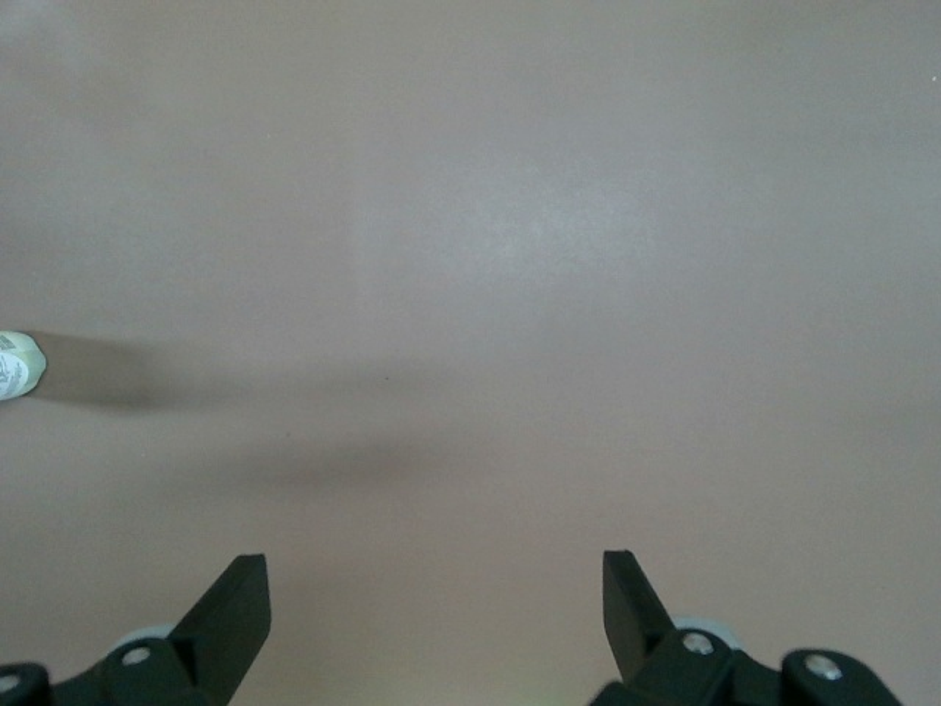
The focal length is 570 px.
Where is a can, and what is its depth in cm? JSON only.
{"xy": [16, 365], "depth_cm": 57.3}
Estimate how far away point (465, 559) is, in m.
0.676
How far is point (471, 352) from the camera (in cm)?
64.1
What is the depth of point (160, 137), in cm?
59.8
